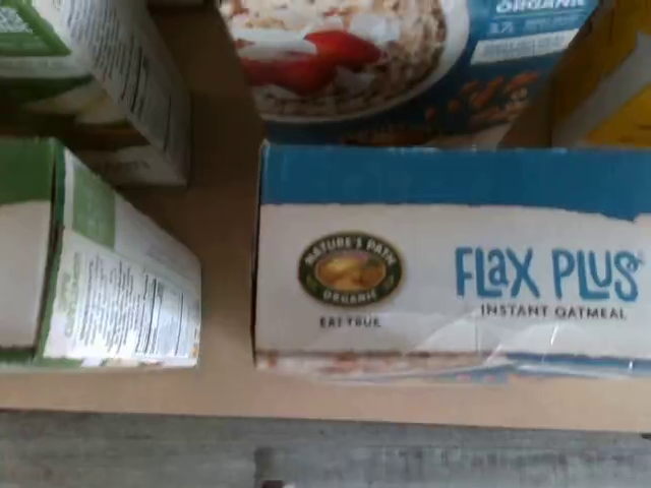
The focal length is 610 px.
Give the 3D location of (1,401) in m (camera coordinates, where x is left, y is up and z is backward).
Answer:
(0.198, -0.087, -0.367)

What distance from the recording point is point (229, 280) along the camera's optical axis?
0.38m

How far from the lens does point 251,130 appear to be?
1.276 ft

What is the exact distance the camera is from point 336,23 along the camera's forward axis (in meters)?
0.20

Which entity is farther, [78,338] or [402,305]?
[78,338]

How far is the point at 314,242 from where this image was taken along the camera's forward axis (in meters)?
0.17

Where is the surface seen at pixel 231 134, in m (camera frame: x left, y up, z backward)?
(0.065, 0.076, -0.389)

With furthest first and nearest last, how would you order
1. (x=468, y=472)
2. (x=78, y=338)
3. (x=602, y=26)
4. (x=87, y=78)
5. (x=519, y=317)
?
(x=468, y=472) > (x=602, y=26) > (x=87, y=78) > (x=78, y=338) > (x=519, y=317)

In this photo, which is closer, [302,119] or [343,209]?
[343,209]

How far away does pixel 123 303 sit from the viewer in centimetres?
23.1

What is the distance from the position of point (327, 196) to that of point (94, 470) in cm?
35.4

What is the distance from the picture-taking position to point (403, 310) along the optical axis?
0.553 ft

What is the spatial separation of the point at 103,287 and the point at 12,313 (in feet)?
0.14

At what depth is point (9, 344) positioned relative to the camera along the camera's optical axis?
0.17 meters

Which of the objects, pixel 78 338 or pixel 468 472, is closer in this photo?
pixel 78 338

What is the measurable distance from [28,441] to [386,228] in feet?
1.25

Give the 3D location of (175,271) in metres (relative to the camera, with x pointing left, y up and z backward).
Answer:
(0.080, -0.008, -0.308)

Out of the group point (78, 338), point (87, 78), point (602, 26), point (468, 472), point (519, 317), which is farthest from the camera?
point (468, 472)

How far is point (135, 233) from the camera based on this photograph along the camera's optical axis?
0.811 feet

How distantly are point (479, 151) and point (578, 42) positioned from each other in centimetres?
21.6

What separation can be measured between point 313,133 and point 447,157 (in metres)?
0.13

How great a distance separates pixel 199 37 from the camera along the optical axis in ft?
1.31

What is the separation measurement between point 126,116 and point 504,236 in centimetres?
18.4
